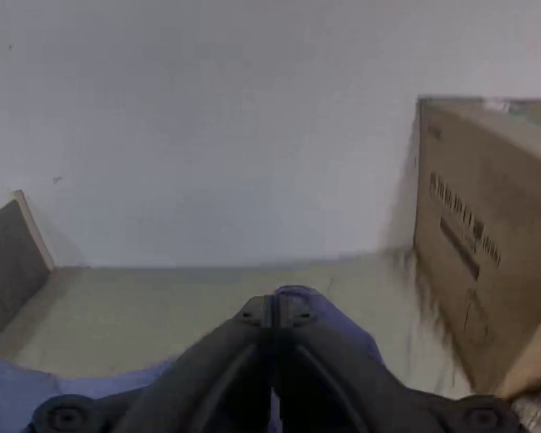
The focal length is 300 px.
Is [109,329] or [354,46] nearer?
[354,46]

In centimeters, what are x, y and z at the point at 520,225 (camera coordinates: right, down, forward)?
(40.5, 2.9, 37.1)

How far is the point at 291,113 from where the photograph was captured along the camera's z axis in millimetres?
779

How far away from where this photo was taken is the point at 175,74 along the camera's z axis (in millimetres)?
741

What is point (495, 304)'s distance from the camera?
448mm

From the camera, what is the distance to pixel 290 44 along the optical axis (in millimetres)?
686

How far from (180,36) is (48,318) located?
104.4 centimetres

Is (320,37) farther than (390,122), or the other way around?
(390,122)

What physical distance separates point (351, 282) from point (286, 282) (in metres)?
0.198

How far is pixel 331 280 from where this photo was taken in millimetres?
892

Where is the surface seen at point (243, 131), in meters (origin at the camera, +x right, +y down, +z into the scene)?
(-0.077, -0.240, 0.812)

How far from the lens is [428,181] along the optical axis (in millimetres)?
769

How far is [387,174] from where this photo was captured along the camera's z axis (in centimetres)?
84.6

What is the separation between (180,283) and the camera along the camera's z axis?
3.203 ft

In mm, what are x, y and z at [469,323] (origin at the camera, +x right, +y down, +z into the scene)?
(444, 257, 551)

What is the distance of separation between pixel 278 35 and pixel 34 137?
955 millimetres

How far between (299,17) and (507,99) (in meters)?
0.680

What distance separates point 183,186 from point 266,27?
1.754ft

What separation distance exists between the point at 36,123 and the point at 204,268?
0.833 meters

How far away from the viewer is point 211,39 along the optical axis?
27.17 inches

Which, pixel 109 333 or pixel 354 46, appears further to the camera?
pixel 109 333
